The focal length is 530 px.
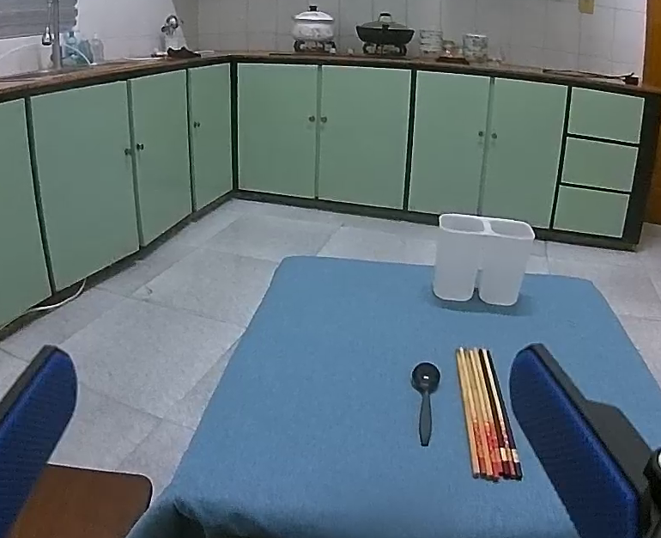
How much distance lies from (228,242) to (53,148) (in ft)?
3.086

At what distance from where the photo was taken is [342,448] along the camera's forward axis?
1.791 ft

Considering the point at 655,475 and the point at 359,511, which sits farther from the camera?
the point at 359,511

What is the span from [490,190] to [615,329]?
5.782 ft

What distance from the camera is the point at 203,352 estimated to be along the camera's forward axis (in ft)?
5.088

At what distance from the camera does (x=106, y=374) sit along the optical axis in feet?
4.628

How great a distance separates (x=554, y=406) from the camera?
99 millimetres

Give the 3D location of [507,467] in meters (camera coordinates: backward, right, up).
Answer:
(-0.509, 0.187, -0.212)

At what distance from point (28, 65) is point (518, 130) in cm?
223.1

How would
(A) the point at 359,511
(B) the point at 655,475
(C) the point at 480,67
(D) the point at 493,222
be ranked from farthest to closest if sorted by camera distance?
(C) the point at 480,67 → (D) the point at 493,222 → (A) the point at 359,511 → (B) the point at 655,475

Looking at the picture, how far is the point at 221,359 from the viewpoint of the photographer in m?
1.529

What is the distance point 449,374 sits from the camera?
2.200 feet

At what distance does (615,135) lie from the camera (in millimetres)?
2127

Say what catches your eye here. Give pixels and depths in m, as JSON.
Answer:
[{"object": "small wooden stool", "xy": [73, 529], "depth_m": 0.676}, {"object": "black spoon", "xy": [425, 400], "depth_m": 0.610}]

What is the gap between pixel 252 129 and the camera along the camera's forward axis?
2687 mm

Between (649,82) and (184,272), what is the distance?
260.1cm

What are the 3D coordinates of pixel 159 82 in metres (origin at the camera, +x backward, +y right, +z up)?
(-2.013, -0.710, 0.768)

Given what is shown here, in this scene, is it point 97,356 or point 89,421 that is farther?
point 97,356
